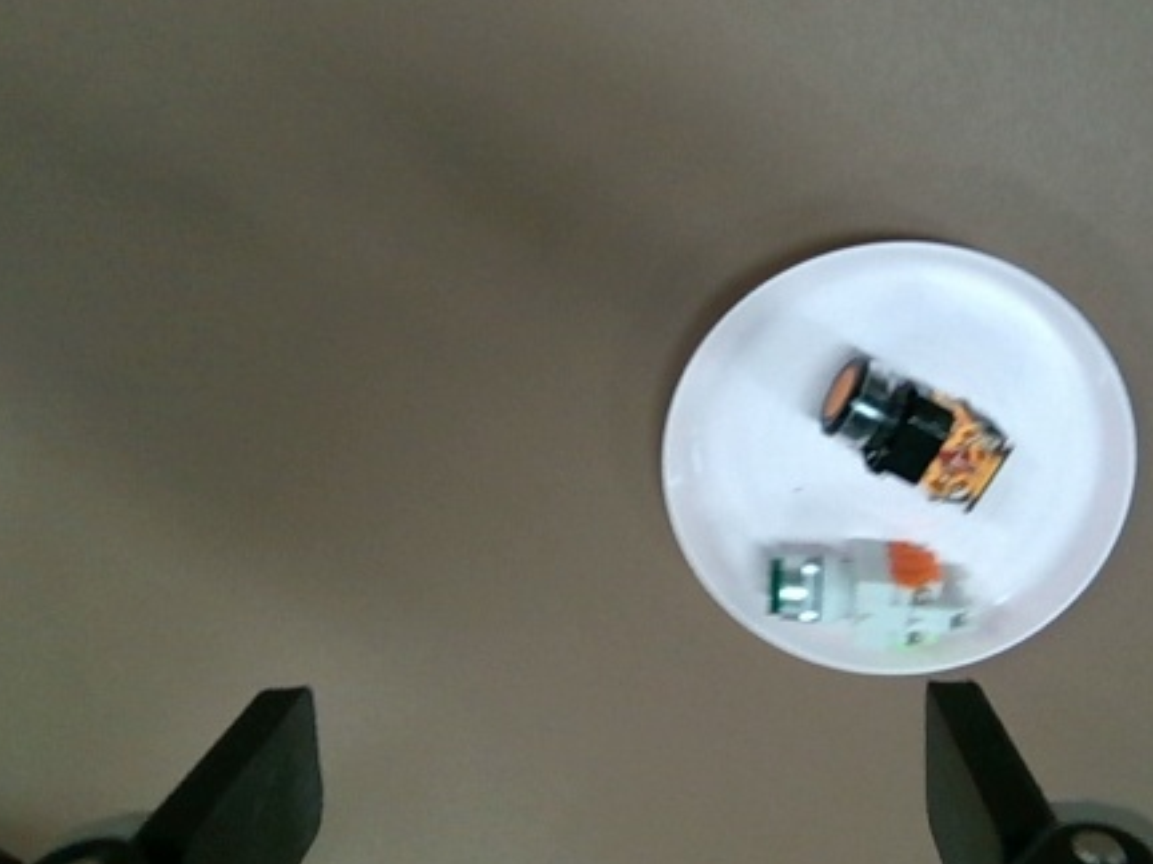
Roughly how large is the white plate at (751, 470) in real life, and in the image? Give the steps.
Actual size ≈ 18.7 cm
Edge pixels: (663, 458), (1135, 458)
Size in the image = 1135 - 663 = 472 px
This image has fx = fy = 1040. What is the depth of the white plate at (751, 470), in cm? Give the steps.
Distance from the camera = focal length × actual size / size in the image = 1040 × 18.7 / 472 = 41.2 cm
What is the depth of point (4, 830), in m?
0.522
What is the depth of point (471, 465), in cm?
44.4
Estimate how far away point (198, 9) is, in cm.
40.4
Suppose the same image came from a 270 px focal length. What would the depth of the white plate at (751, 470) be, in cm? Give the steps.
Distance from the camera = focal length × actual size / size in the image = 270 × 18.7 / 472 = 10.7 cm
